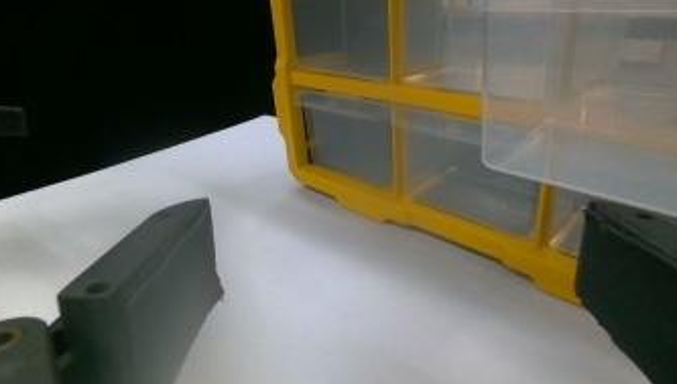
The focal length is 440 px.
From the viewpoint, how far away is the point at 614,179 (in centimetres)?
15.6

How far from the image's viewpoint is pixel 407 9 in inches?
11.90

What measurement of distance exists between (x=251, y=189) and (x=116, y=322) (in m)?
0.413

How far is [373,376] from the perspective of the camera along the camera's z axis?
240 mm

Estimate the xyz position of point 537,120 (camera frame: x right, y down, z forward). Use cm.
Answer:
(7.8, -2.8, 17.0)

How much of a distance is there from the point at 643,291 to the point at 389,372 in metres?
0.184

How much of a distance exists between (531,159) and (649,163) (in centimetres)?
4.1

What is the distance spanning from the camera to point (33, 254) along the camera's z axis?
0.389m

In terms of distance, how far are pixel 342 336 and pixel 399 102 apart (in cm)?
17.1

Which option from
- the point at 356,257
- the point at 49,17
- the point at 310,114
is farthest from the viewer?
the point at 49,17

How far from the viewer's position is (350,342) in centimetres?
26.4

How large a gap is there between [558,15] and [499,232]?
0.189 meters

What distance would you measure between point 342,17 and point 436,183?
0.151 metres

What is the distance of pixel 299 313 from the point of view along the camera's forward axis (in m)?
0.291

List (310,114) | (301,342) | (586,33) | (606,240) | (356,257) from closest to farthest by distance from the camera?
(606,240) → (586,33) → (301,342) → (356,257) → (310,114)

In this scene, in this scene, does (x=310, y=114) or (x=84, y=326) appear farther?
(x=310, y=114)

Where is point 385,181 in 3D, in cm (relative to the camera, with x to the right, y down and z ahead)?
(4.1, -0.9, 38.0)

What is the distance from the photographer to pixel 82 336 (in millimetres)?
64

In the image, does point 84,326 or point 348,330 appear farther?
point 348,330

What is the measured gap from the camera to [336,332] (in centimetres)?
27.3

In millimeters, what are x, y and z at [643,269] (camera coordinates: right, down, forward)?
(56, 14, 79)

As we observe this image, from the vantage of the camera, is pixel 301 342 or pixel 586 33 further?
pixel 301 342

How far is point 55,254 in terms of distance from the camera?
0.385m
